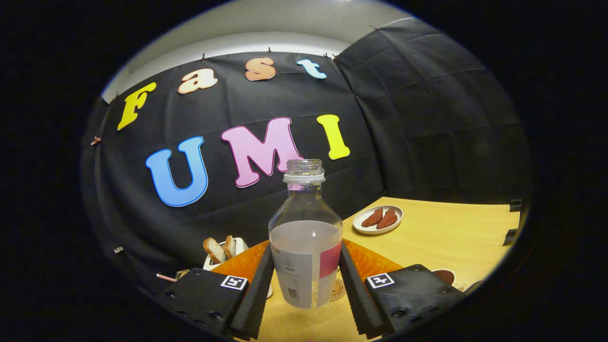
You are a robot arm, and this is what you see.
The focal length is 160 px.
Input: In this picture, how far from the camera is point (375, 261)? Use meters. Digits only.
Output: 0.091
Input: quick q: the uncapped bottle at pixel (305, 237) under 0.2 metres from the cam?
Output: yes
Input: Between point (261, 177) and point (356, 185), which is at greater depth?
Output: point (356, 185)
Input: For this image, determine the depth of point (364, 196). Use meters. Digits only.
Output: 0.936
